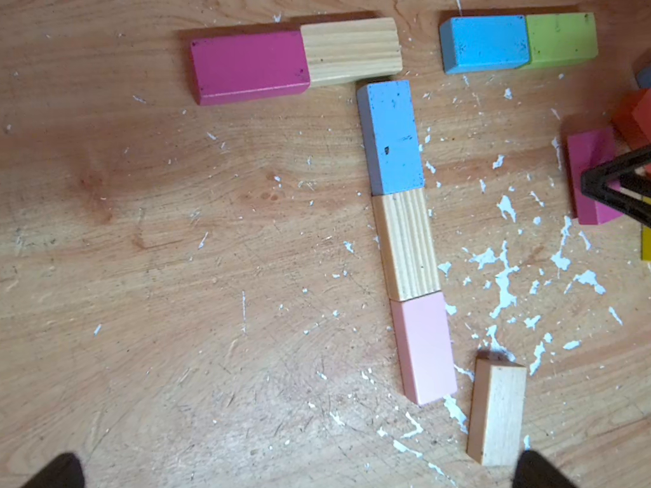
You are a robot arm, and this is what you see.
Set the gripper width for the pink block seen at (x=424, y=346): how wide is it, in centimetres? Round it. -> 3 cm
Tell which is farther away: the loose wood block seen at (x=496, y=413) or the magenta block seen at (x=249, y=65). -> the loose wood block
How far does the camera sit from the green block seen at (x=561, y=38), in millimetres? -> 288 mm
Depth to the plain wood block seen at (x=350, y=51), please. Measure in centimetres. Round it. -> 24 cm
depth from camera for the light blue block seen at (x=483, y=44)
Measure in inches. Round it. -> 11 in
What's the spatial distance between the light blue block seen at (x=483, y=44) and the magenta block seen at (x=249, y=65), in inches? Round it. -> 6 in
